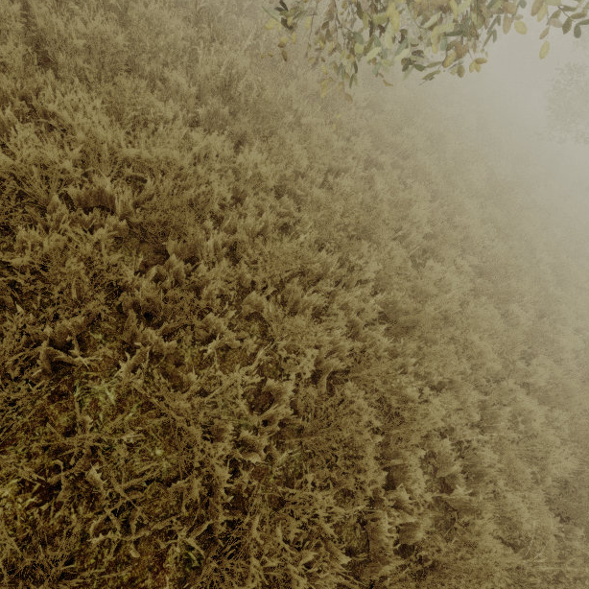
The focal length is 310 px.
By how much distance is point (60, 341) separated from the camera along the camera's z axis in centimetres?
234

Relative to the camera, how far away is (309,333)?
10.3 feet

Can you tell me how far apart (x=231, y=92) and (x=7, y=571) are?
210 inches

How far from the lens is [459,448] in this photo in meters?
3.86

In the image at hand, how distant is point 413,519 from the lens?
2711 millimetres

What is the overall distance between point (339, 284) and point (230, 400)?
2073 mm

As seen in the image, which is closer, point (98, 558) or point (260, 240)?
point (98, 558)

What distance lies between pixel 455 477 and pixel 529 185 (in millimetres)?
12902

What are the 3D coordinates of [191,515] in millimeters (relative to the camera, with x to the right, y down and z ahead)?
(-770, 1648, 2282)

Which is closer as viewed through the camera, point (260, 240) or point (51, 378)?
point (51, 378)

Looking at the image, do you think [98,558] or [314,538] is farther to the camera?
[314,538]

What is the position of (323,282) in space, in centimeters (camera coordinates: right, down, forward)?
(38, -16, 396)

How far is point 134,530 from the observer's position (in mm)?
1929

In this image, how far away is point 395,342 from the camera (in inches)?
159

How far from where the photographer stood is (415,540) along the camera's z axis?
274 centimetres

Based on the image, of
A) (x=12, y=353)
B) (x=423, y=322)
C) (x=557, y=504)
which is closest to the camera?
(x=12, y=353)

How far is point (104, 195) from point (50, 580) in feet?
9.92

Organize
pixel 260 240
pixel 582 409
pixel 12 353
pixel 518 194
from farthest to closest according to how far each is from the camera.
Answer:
pixel 518 194 → pixel 582 409 → pixel 260 240 → pixel 12 353

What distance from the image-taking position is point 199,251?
3.18 metres

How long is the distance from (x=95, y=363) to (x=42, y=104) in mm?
2917

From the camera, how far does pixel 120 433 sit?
7.64 ft

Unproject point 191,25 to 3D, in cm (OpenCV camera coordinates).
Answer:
(-171, -445, 508)

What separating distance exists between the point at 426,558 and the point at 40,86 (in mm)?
6295
